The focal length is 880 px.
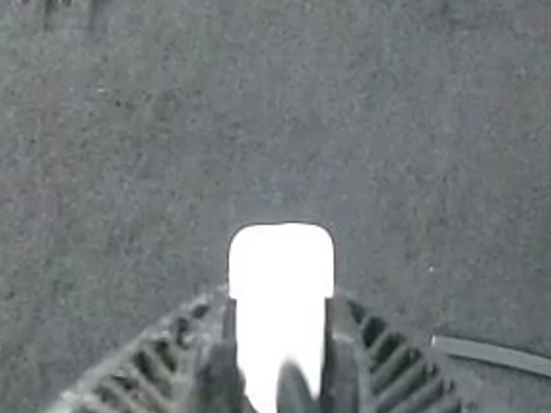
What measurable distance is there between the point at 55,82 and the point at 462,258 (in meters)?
0.118

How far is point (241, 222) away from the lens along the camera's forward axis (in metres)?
0.231

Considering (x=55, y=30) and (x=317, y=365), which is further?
(x=55, y=30)

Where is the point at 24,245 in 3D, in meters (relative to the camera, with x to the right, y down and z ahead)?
(-0.065, 0.010, 0.234)

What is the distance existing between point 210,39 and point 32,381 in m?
0.099

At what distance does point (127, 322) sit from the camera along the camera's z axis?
23.0 cm

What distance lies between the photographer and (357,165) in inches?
9.11

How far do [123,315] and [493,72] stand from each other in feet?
0.382

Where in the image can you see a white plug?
[282,268]

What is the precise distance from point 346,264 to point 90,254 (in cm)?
6.7

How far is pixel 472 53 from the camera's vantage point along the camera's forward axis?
23.3 cm

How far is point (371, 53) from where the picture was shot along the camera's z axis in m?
0.234

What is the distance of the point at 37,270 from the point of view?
0.233 metres

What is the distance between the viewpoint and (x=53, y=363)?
0.231 metres

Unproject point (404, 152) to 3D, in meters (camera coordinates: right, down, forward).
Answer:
(0.034, -0.014, 0.231)

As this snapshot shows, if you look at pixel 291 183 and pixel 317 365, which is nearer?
pixel 317 365

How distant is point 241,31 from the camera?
0.778 feet
